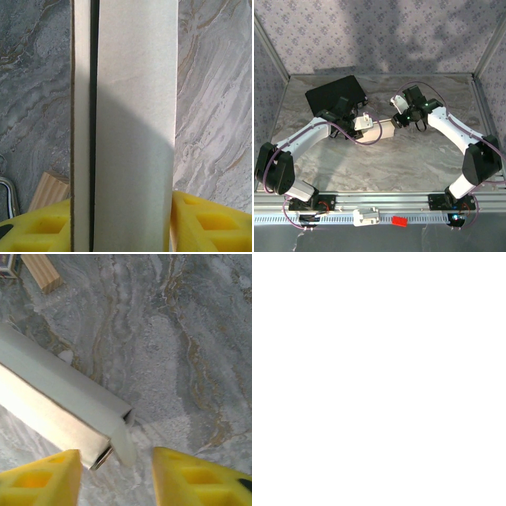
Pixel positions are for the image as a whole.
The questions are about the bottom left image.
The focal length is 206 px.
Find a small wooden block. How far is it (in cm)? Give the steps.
Position in the image: (40, 272)
Opposite edges: (32, 275), (51, 263)
Size in pixels = sqrt((51 - 32)**2 + (275 - 263)**2) = 22 px
Actual size ~ 2.9 cm
Distance = focal length * actual size / size in pixels = 206 * 2.9 / 22 = 27.2 cm
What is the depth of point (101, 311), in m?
0.260
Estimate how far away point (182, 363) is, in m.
0.240
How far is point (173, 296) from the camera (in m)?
0.252
